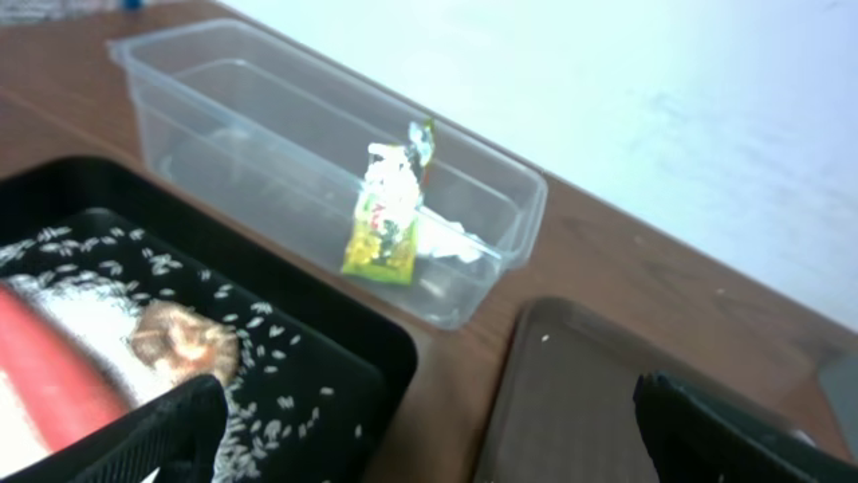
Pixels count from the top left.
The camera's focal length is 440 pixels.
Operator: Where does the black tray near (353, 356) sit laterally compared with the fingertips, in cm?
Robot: left 5.4
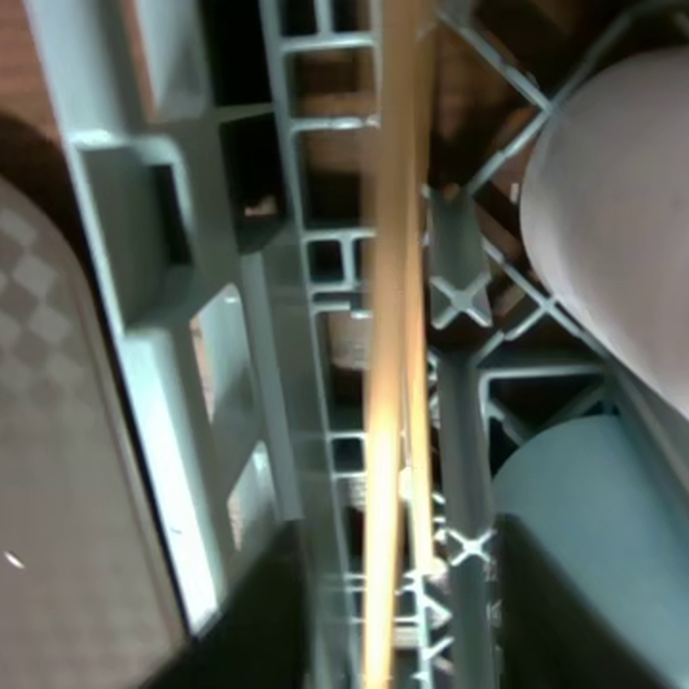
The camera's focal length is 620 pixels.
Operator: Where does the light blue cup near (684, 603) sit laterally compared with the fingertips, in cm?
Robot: right 5.9
